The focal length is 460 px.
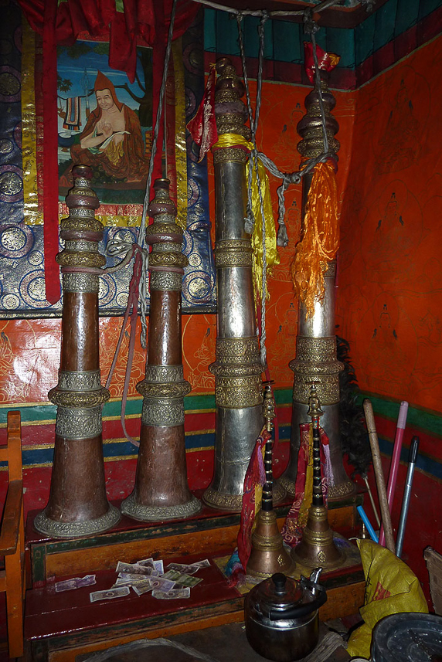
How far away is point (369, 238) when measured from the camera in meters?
3.13

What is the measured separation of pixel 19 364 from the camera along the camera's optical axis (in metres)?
2.69

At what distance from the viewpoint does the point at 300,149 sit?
9.56ft

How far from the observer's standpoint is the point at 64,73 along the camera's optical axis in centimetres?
276

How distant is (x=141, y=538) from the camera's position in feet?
7.85

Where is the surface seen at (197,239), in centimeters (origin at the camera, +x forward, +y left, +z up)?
(303, 16, 61)

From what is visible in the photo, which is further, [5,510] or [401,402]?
[401,402]

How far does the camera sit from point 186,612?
6.76 feet

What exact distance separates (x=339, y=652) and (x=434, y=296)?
1.83 m

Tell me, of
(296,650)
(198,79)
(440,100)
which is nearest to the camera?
(296,650)

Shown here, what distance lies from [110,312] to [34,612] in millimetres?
1597

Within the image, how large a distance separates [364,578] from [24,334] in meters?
2.30

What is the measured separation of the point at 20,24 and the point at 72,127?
63 cm

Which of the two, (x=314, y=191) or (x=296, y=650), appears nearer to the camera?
(x=296, y=650)

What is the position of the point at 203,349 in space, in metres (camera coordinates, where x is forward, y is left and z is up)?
(3.06, 0.12, -0.12)

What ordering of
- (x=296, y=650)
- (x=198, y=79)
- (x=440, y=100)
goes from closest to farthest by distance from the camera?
(x=296, y=650), (x=440, y=100), (x=198, y=79)

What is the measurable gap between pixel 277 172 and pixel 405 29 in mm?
1281

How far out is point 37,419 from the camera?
2.73 meters

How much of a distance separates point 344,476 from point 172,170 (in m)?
2.24

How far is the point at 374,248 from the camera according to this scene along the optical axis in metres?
3.09

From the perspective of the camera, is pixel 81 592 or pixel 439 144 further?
pixel 439 144

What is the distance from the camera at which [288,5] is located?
3154mm

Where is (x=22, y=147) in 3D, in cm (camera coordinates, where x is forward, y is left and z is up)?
(267, 116, 107)
